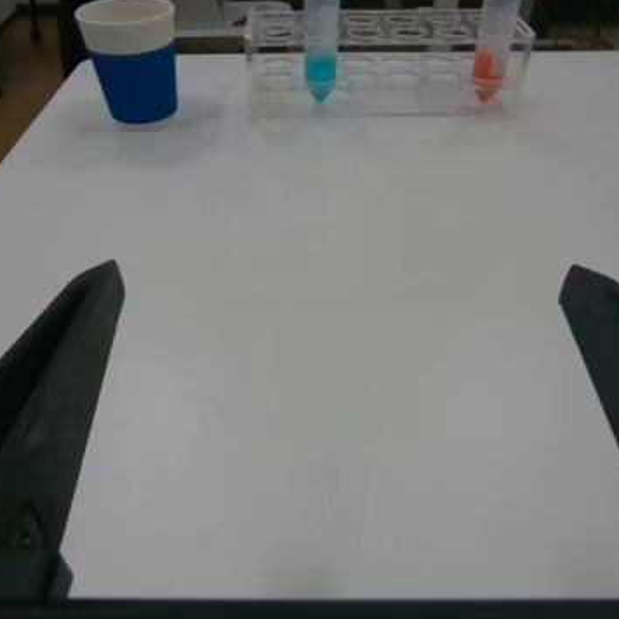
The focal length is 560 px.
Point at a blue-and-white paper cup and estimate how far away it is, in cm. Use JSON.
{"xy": [127, 26], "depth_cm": 41.6}
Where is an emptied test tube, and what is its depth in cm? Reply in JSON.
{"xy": [320, 39], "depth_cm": 45.4}
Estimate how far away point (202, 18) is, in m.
1.977
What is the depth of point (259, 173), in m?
0.433
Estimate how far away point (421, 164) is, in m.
0.442
